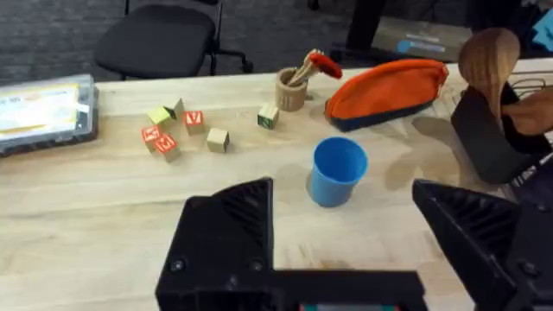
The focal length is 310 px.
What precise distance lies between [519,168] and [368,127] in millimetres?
238

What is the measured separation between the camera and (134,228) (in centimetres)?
47.9

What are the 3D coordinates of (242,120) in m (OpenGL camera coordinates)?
(-0.060, 0.073, -0.594)

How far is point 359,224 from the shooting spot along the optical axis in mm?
495

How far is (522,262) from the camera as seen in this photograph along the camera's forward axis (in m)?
0.11

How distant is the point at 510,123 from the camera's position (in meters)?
0.49

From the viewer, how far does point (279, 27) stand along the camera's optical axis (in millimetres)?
2119

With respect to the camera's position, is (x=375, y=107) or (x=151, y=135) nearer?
(x=151, y=135)

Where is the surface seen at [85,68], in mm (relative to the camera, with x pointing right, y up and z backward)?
(-1120, 535, -1866)

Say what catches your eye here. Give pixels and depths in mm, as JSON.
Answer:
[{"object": "blue cup", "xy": [336, 171], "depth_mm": 508}]

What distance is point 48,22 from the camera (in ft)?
6.79

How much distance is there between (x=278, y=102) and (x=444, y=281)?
15.74 inches

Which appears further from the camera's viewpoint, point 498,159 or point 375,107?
point 375,107

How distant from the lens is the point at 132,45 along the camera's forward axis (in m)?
1.30

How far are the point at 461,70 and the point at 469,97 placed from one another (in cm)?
8.9

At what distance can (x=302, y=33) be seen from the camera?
6.872 feet

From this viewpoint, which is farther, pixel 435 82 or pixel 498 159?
pixel 435 82

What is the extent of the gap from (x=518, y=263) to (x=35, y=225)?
58.1cm
